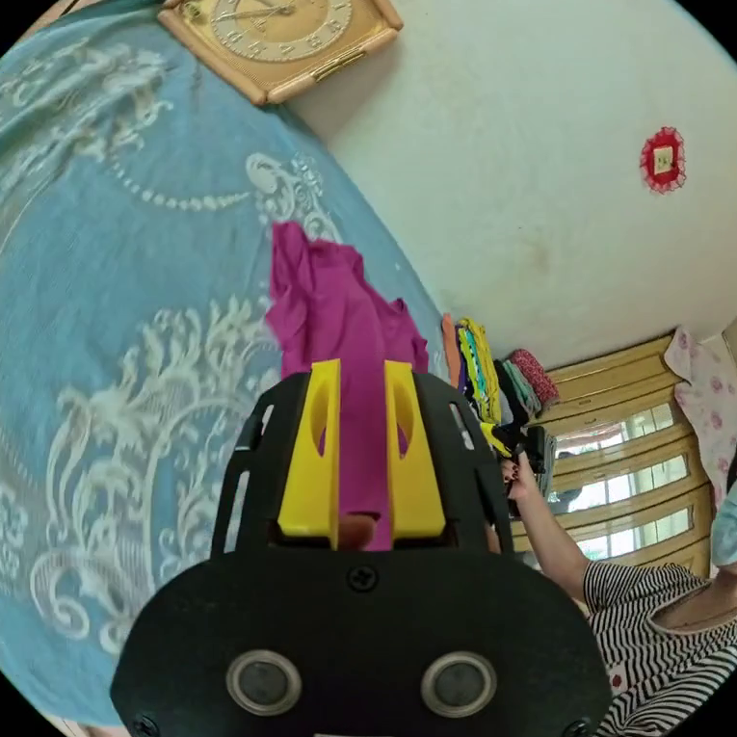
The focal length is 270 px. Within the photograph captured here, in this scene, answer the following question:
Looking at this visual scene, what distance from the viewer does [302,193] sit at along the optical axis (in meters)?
0.514

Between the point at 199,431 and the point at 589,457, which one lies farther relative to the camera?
the point at 589,457

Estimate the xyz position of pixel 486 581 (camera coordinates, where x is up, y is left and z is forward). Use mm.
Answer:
(-46, -26, 44)

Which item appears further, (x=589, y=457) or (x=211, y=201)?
(x=589, y=457)

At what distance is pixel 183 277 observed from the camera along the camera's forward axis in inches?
9.93

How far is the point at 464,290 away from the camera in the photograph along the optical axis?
127.4 centimetres

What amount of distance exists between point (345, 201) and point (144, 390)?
0.707 m

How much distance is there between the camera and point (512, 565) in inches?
1.85

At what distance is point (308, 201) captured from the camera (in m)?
0.527

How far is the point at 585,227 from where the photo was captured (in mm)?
866

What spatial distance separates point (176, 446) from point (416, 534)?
0.243 meters

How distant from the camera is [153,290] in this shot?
0.218 m

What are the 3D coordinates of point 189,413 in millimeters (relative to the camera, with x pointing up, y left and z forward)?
(-44, 176, 229)

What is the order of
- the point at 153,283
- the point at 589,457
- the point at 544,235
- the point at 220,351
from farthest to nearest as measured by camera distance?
the point at 589,457 → the point at 544,235 → the point at 220,351 → the point at 153,283

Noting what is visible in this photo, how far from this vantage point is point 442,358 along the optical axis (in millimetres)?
1206

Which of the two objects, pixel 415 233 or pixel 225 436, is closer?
pixel 225 436

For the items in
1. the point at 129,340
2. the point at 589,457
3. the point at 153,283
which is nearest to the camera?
the point at 129,340

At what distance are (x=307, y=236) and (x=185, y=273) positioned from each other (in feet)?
0.933

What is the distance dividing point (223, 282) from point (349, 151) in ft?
2.298

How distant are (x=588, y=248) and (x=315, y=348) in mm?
1357

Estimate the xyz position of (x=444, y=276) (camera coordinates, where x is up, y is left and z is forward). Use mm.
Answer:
(429, -354, 1191)

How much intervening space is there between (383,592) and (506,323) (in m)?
1.717

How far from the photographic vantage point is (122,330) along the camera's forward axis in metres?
0.184
